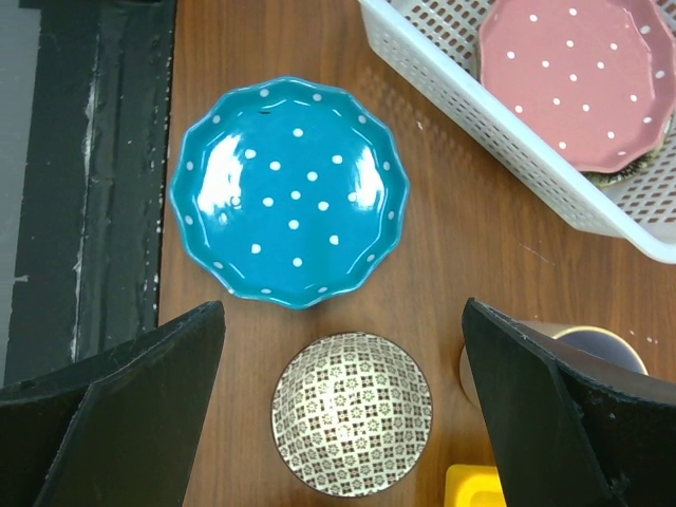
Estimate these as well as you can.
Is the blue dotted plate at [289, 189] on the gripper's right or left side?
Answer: I'm going with left.
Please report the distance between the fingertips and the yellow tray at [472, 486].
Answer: 228 millimetres from the fingertips.
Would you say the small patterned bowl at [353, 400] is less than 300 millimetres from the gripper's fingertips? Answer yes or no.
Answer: yes
